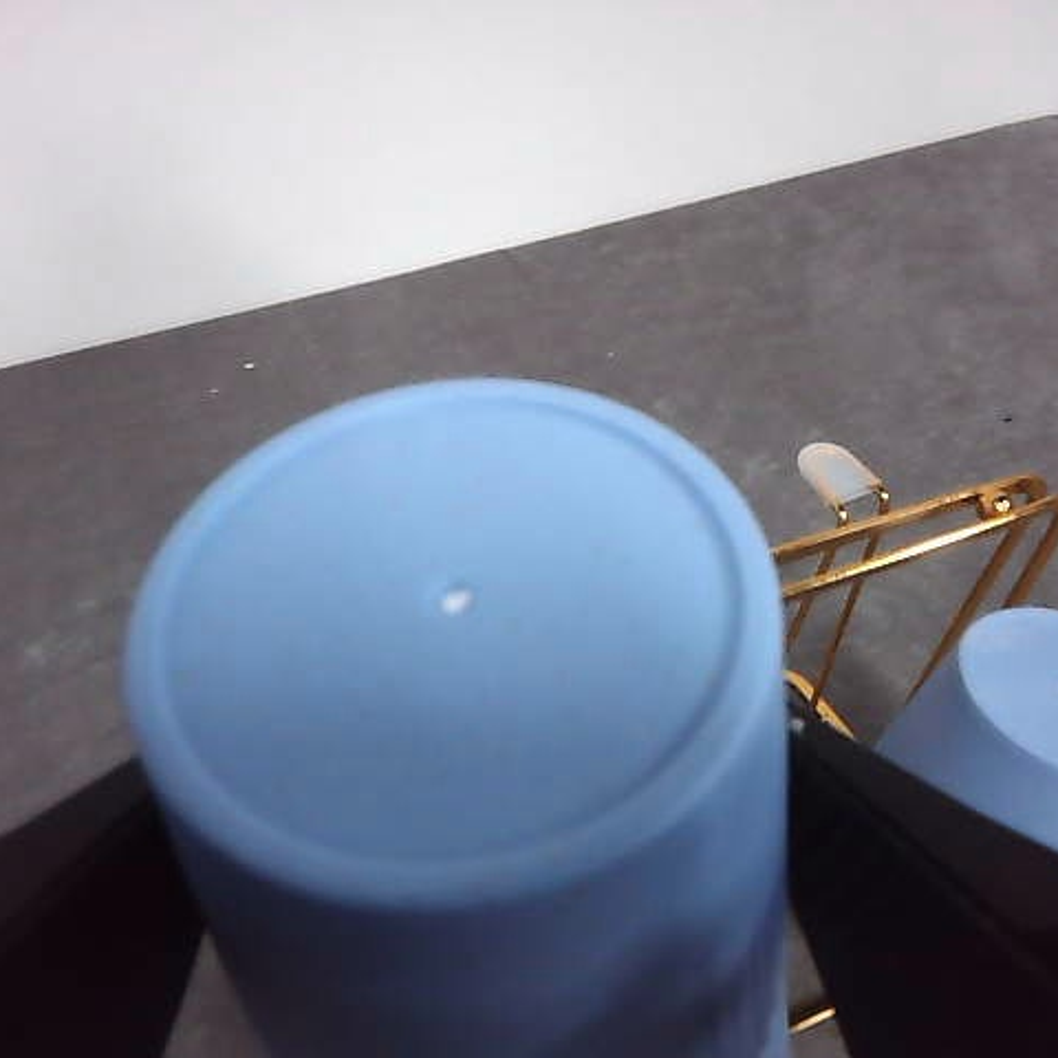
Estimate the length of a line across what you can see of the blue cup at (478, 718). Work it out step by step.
Real size ≈ 5.5 cm
Edges: (133, 721), (783, 717)
Size in pixels = √((783 − 133)² + (721 − 717)²) = 650 px
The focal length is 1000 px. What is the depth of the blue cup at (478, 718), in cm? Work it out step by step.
Depth = focal length × real size / size in pixels = 1000 × 5.5 / 650 = 8.5 cm
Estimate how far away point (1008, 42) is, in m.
0.741
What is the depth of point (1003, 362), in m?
0.602
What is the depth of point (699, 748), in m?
0.078
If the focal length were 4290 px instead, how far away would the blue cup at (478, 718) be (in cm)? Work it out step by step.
Depth = focal length × real size / size in pixels = 4290 × 5.5 / 650 = 36.3 cm
